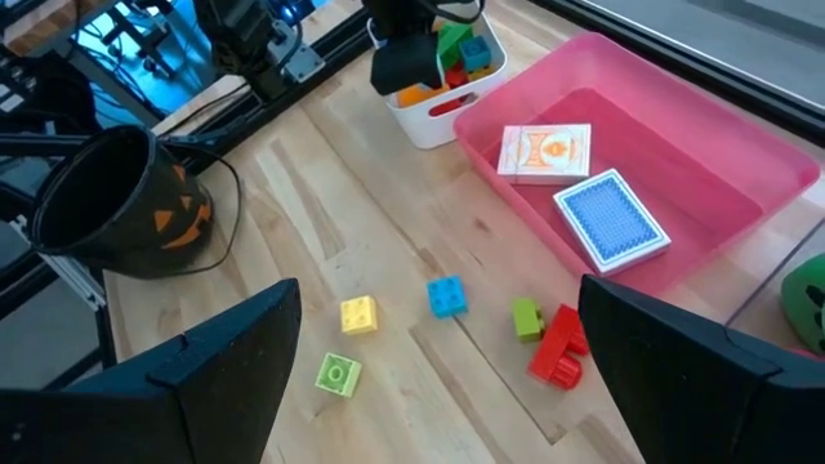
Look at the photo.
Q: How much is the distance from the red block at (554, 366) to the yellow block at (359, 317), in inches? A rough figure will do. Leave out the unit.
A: 7
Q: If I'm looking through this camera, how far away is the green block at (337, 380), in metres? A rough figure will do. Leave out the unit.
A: 0.39
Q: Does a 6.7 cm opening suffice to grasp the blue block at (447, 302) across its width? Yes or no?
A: yes
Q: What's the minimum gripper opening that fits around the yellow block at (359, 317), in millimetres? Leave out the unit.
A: 35
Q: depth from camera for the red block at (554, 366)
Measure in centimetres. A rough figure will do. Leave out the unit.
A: 33
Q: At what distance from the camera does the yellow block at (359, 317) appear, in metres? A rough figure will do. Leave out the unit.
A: 0.42
